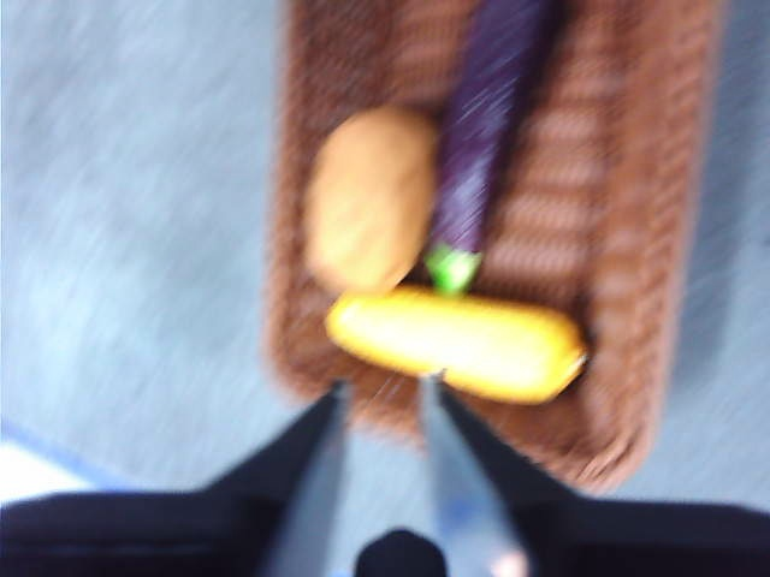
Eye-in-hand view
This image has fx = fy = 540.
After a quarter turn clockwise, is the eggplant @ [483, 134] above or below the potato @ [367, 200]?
below
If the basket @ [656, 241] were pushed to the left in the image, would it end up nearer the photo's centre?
yes
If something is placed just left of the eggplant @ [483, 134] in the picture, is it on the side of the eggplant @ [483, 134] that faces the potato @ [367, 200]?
yes
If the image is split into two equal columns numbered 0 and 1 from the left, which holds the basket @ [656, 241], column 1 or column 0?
column 1
